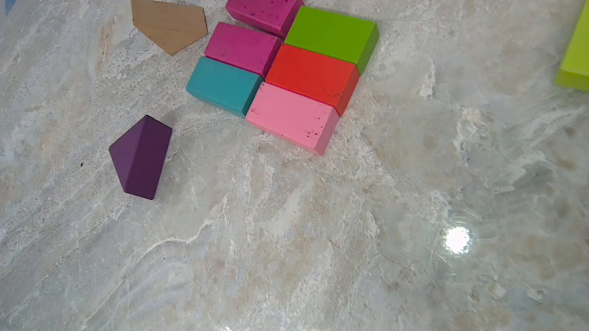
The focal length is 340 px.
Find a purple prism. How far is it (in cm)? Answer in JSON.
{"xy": [138, 153], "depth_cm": 25.7}
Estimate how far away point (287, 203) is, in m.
0.234
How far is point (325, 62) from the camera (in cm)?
23.0
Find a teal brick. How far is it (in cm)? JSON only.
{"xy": [222, 85], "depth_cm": 25.8}
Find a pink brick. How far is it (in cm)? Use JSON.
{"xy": [300, 119], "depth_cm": 22.8}
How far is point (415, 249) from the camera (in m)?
0.199
